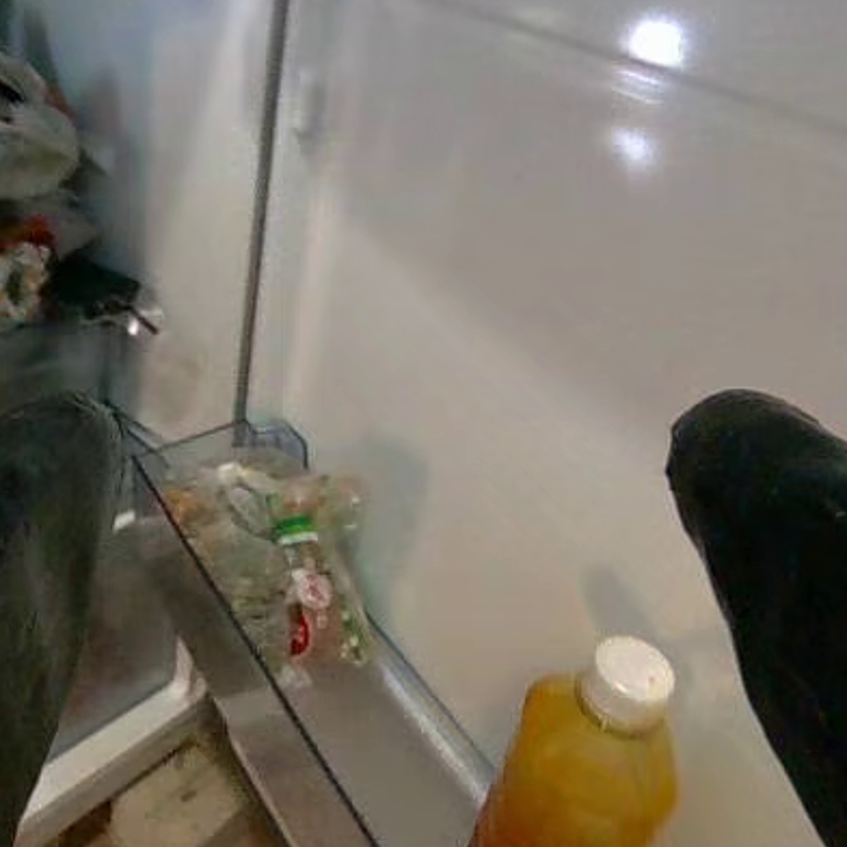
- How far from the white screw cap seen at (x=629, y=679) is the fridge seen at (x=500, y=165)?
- They're about 0.220 meters apart.
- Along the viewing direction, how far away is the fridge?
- It's about 0.392 meters away.
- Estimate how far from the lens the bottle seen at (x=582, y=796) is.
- About 0.322 meters.
